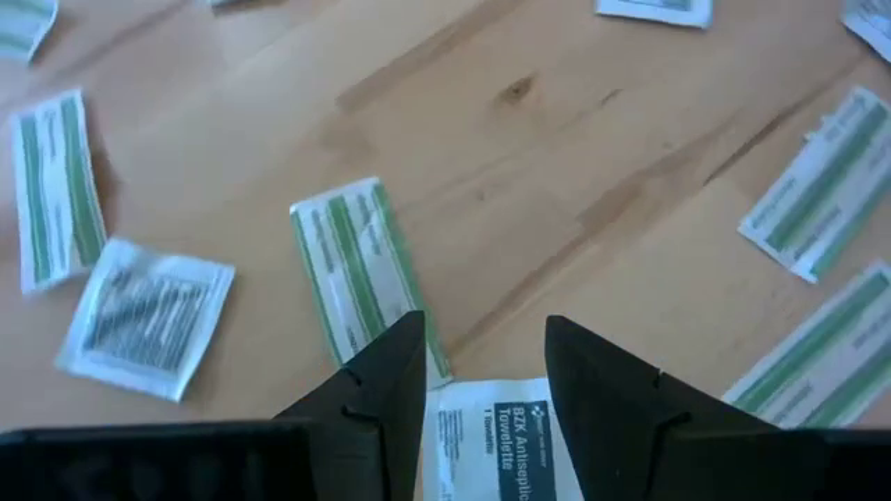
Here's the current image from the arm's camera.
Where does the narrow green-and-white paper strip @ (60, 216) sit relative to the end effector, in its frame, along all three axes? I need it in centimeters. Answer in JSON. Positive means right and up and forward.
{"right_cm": -17.4, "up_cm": 0.6, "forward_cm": 8.5}

